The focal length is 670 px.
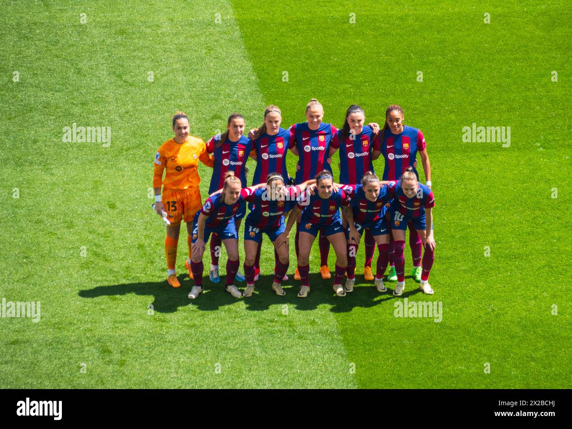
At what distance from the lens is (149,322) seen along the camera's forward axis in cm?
852

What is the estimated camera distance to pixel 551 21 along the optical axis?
1479cm

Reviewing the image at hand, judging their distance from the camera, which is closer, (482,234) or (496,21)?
(482,234)

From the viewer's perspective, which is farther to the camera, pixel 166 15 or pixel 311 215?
pixel 166 15

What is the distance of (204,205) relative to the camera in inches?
334

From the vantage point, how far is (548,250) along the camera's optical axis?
9908 millimetres

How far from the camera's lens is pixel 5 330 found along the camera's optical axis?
8.32 meters

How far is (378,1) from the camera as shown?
50.3 ft

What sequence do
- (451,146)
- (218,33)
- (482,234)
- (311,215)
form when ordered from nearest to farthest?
(311,215)
(482,234)
(451,146)
(218,33)

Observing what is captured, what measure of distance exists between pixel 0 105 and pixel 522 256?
9566 mm

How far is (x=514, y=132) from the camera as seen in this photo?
12439 millimetres

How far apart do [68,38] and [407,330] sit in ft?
31.3

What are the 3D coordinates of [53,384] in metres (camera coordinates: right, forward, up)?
(-2.60, 7.52, -1.90)

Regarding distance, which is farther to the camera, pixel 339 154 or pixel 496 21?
pixel 496 21

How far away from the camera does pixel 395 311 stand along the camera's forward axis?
8.80 meters

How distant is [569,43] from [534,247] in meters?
6.36

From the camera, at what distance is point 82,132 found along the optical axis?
12233 millimetres

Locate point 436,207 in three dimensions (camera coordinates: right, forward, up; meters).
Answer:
(2.45, 10.95, 0.11)

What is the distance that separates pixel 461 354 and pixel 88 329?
15.1 ft

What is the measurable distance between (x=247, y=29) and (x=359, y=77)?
2.77 metres

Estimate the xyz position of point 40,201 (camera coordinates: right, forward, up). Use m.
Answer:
(-3.95, 10.82, 0.21)

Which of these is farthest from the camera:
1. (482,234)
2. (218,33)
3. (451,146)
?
(218,33)

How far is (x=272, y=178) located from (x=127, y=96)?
5.60 metres
